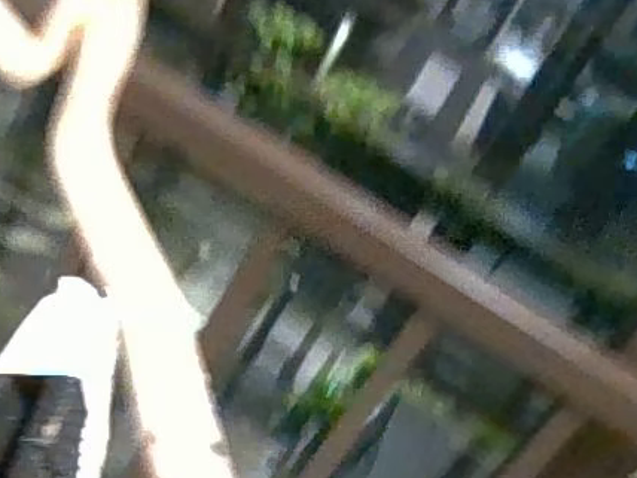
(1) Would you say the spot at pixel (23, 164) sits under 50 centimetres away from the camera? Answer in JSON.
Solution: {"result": false}
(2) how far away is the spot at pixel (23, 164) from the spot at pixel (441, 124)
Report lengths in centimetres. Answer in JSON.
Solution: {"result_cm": 33.3}
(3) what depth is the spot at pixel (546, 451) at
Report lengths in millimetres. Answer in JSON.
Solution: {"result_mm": 686}
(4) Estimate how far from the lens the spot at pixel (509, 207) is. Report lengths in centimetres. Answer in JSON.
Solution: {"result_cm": 64.3}
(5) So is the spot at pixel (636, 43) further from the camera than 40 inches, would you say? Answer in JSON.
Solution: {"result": false}
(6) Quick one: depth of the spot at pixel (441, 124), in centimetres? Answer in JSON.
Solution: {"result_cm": 63.8}
